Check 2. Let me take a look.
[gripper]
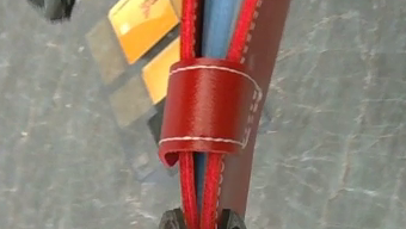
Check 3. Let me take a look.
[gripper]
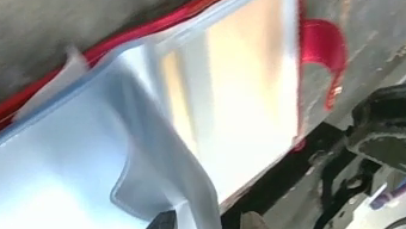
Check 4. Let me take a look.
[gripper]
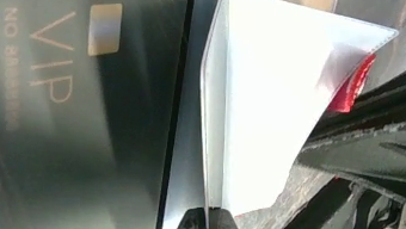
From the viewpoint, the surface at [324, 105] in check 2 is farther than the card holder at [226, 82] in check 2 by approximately 25.3 cm.
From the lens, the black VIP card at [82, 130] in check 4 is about 13.3 cm away.
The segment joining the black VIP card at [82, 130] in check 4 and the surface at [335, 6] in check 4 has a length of 11.4 cm.
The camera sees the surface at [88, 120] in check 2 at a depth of 52.3 cm.
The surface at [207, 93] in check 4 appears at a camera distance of 15.5 cm.
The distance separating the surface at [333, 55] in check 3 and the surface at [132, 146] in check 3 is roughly 10.7 cm.
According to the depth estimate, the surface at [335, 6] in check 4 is 20.0 cm from the camera.
